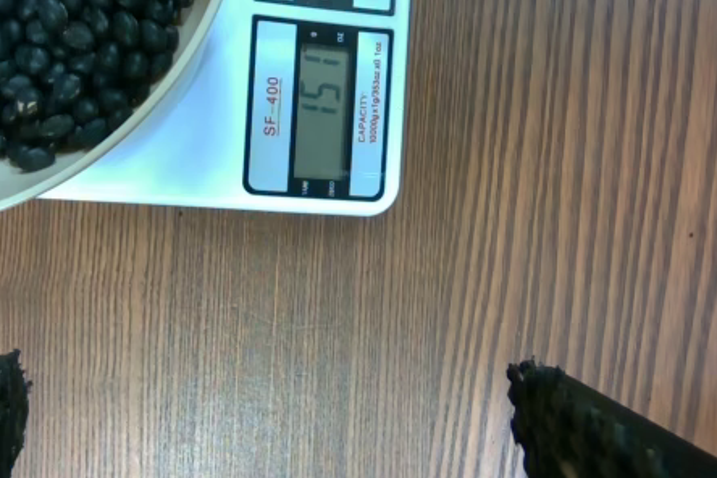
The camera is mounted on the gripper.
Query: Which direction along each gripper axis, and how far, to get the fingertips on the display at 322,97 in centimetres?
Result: right 1.6, then up 1.9, then forward 12.8
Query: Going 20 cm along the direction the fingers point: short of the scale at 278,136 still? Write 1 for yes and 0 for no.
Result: 0
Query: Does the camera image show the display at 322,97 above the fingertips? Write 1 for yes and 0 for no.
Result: 1
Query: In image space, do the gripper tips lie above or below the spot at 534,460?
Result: above
